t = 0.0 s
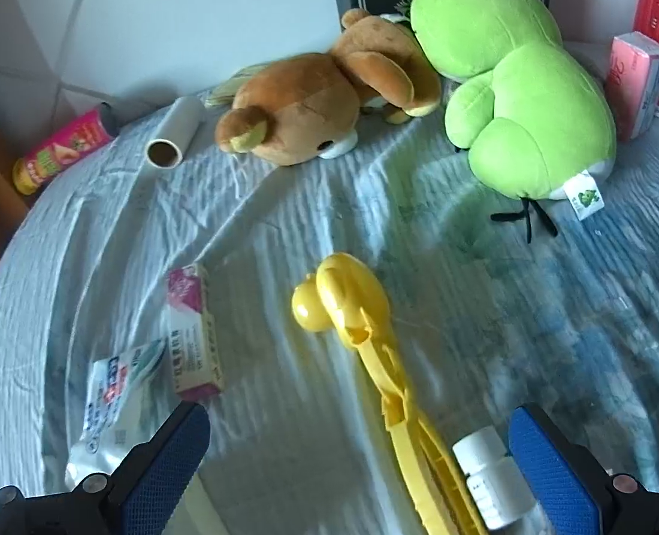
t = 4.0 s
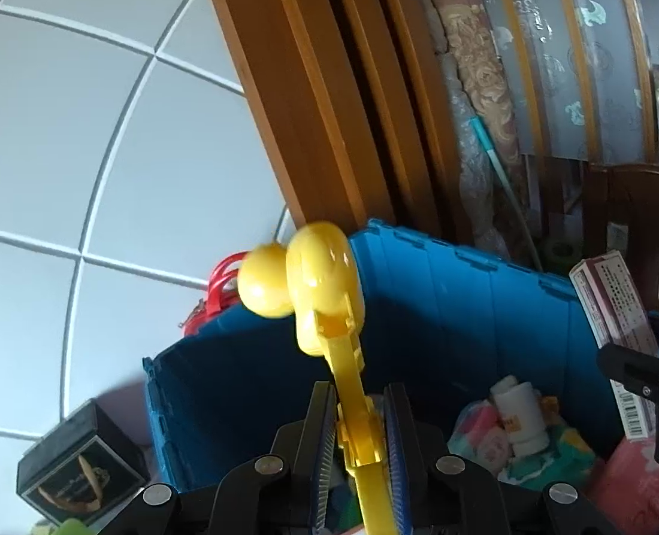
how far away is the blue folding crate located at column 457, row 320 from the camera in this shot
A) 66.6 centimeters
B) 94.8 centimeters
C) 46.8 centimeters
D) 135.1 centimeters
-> C
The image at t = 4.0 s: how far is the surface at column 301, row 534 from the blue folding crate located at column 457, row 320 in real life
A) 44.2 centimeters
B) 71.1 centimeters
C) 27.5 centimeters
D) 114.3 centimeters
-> A
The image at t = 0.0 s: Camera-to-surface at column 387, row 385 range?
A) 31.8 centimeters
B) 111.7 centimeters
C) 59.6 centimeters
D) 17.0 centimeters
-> D
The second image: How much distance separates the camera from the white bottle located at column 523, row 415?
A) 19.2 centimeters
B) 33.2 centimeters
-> B
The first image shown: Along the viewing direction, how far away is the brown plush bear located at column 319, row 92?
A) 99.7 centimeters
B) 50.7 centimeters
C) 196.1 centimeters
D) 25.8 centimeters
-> D
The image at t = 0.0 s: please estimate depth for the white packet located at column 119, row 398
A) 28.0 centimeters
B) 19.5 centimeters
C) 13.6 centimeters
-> B
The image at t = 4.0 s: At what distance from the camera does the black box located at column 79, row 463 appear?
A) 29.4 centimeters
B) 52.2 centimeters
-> B
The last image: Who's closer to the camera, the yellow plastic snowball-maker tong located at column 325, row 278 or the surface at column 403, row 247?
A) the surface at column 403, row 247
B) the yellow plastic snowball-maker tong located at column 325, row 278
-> B
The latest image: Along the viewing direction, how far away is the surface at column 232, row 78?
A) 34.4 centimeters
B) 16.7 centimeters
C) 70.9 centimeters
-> C
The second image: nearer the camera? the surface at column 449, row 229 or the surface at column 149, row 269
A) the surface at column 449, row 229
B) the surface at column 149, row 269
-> B
